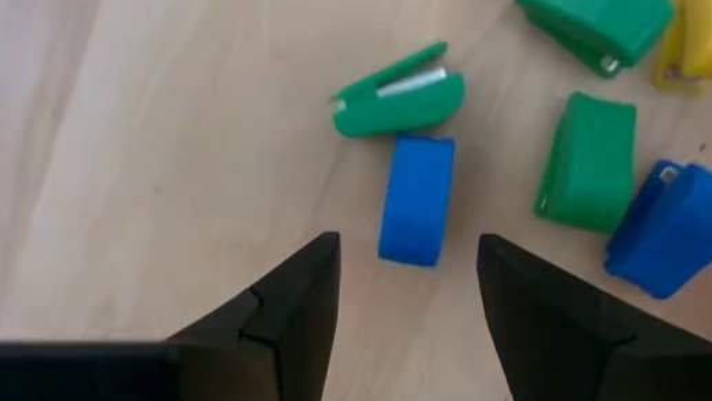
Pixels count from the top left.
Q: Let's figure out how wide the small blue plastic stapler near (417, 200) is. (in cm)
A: Roughly 1.8 centimetres.
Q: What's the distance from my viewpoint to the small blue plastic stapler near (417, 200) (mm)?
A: I'd estimate 126 millimetres.
